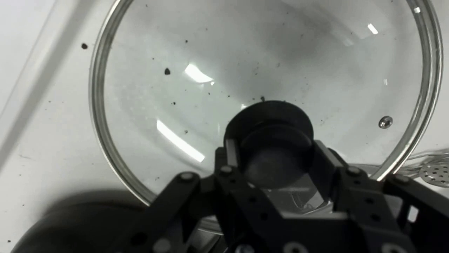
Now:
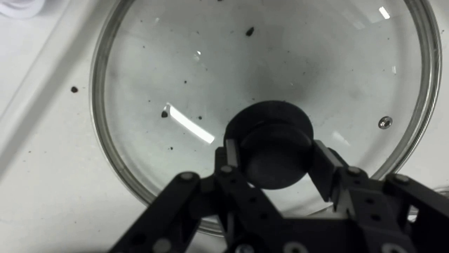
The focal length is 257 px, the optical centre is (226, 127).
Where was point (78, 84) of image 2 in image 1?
[87, 41]
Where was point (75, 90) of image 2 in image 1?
[85, 46]
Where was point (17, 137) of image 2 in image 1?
[38, 88]
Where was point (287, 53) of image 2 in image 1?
[286, 16]
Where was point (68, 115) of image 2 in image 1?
[80, 70]
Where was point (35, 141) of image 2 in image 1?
[54, 92]
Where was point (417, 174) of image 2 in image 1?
hidden
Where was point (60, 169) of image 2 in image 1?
[77, 118]
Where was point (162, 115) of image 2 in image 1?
[165, 73]
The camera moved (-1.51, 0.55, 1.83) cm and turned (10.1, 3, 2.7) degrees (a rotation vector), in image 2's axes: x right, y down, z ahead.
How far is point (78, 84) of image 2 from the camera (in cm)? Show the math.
In image 1: (87, 41)
Lens distortion: small
Corrected for the turn = (87, 41) rotated by (-10.1, -3, -2.7) degrees = (72, 94)
Shift in y = 94 - 84 = 10 px
Pixels from centre = 94 - 127 = -33 px
Depth = (focal length · move down - pixels from centre · move ahead) / shift = (257 · 0.55 - (-33) · 1.83) / 10 = (141.35 - (-60.39)) / 10 = 201.74 / 10 = 20.2 cm
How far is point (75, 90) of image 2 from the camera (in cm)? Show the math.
In image 1: (85, 46)
Lens distortion: small
Corrected for the turn = (85, 46) rotated by (-10.1, -3, -2.7) degrees = (70, 99)
Shift in y = 99 - 90 = 9 px, too small to triangulate
Estimated depth ≈ 20.1 cm
